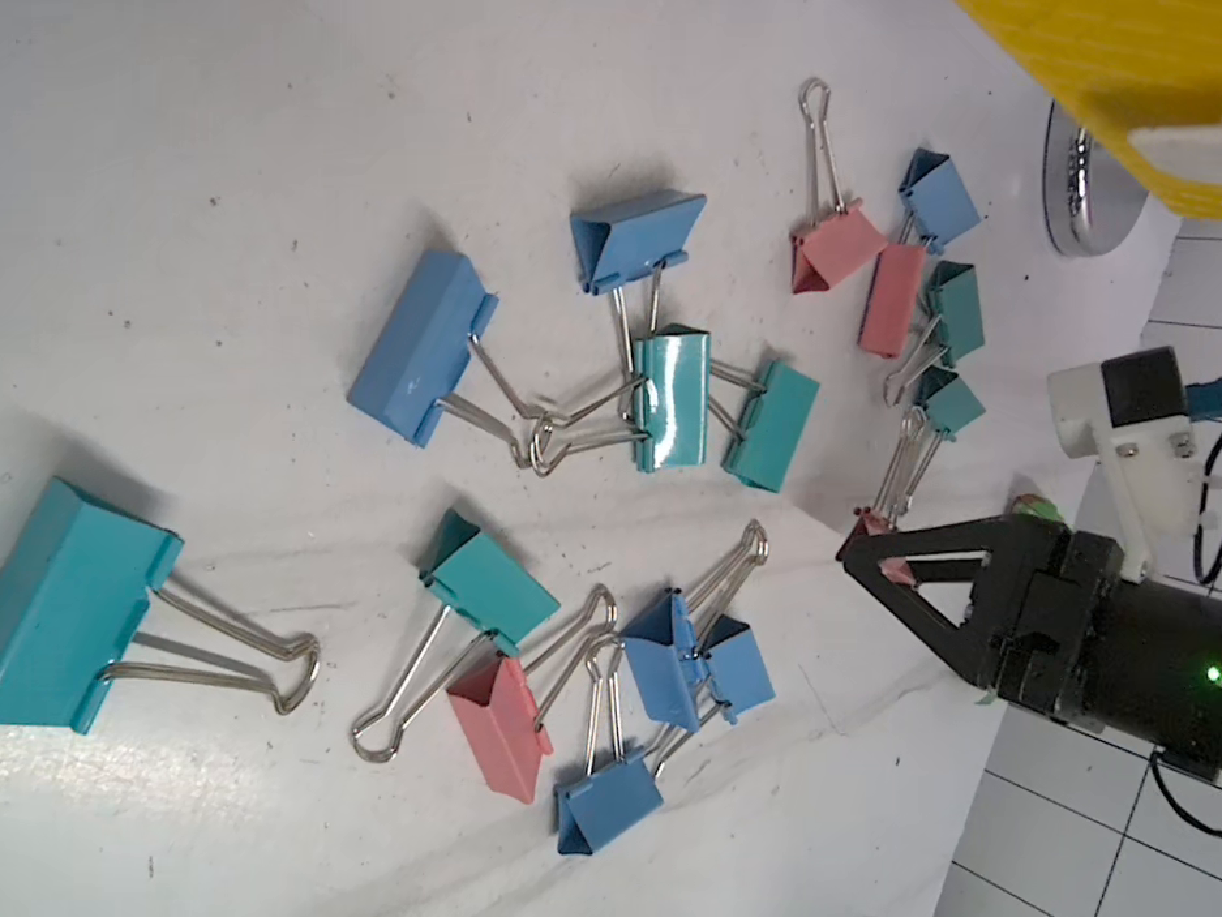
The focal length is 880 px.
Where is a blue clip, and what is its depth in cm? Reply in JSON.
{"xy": [444, 305], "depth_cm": 26.0}
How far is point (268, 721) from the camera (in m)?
0.270
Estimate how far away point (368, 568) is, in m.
0.282
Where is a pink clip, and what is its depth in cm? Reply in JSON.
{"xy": [488, 697], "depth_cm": 30.8}
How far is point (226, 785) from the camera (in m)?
0.266
